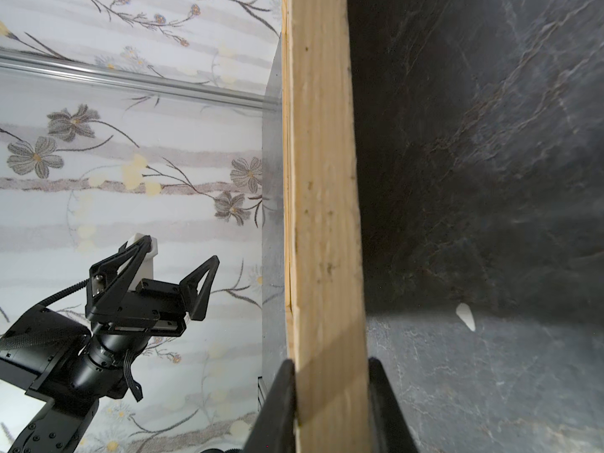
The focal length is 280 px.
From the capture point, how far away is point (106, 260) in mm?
355

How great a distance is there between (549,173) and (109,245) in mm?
855

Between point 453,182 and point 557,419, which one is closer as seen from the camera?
point 557,419

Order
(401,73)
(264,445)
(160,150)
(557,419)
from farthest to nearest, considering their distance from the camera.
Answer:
(160,150) > (401,73) > (557,419) > (264,445)

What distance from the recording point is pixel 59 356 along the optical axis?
371 mm

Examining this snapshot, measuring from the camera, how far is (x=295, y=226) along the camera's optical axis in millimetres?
81

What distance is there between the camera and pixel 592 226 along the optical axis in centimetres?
8.1

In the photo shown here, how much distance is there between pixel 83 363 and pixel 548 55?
494mm

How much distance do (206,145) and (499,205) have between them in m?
0.824

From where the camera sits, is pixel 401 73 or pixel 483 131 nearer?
pixel 483 131

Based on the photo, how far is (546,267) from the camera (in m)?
0.094

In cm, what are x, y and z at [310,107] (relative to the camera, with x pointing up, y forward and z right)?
(3.4, 8.5, 0.3)

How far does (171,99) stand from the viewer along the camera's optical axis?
2.687ft

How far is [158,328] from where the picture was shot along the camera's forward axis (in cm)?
38.0

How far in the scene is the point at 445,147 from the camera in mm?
142

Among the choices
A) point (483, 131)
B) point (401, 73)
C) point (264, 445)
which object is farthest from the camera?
point (401, 73)

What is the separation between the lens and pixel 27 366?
36.5 cm

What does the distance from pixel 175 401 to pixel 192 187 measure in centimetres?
49.7

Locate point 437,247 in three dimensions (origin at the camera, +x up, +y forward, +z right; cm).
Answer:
(-1.0, 14.7, 7.3)

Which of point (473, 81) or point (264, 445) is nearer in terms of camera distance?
point (264, 445)

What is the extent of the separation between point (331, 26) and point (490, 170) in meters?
0.086

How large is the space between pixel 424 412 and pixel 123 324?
1.063 ft

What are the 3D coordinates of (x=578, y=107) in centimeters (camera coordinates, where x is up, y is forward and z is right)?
(3.7, 8.4, 9.2)
